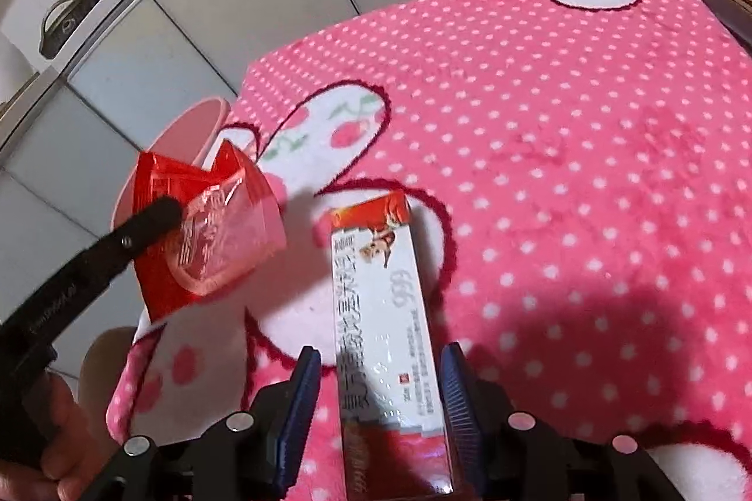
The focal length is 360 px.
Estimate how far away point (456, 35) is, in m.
0.259
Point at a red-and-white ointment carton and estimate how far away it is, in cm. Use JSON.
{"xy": [393, 423], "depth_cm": 10.7}
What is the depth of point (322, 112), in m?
0.277
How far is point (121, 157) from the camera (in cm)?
83.3
